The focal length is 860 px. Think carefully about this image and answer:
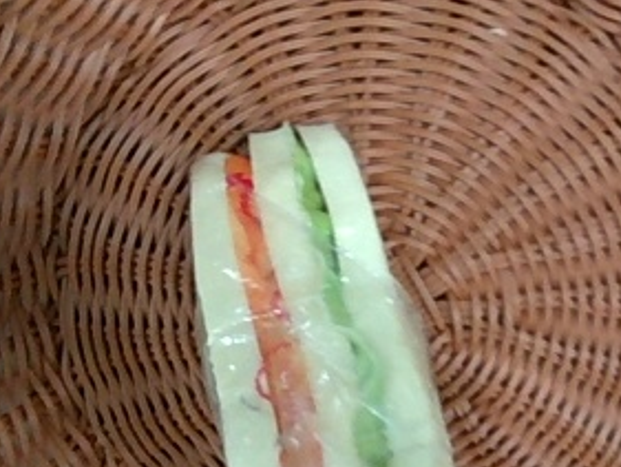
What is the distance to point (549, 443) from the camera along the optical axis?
0.271 m

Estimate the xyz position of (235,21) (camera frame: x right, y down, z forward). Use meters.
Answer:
(-0.022, -0.065, 0.272)

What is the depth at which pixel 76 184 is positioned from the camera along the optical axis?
0.945ft

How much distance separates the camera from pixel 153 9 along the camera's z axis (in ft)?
0.885

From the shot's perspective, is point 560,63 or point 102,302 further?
point 102,302

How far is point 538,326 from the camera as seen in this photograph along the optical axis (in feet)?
0.873

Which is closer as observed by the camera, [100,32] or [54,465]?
[100,32]

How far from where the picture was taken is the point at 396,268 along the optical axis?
273 millimetres

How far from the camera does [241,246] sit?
0.773 ft

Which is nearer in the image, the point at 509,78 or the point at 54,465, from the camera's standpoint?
the point at 509,78

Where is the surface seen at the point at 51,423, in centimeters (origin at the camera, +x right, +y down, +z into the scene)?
(-8.3, 6.3, 29.2)

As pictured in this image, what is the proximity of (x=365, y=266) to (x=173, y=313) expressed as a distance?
8.5 cm

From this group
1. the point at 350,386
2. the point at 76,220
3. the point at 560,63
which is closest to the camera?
the point at 350,386

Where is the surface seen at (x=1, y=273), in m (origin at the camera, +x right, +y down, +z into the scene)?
(-0.095, 0.013, 0.282)

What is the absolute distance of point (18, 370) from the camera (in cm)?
28.7

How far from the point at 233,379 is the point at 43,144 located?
11.1cm

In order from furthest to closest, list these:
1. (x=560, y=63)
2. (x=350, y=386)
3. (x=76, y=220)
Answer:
(x=76, y=220) → (x=560, y=63) → (x=350, y=386)

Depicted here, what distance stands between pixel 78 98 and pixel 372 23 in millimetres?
93

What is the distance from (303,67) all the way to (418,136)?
0.041 metres

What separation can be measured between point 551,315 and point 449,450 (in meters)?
0.079

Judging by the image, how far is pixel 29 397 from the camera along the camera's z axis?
11.47 inches

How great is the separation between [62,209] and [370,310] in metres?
0.121

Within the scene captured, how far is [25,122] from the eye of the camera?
271 mm
